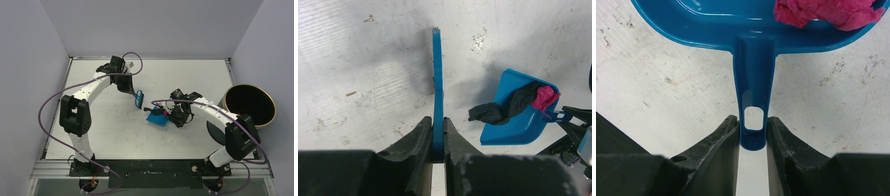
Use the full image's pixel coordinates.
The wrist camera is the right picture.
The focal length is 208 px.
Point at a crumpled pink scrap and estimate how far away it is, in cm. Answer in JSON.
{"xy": [828, 1], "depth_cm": 8.1}
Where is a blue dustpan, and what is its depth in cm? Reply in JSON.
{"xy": [699, 9], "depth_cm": 11.1}
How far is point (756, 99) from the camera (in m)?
0.125
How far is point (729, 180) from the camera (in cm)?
9.5
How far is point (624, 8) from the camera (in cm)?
15.5
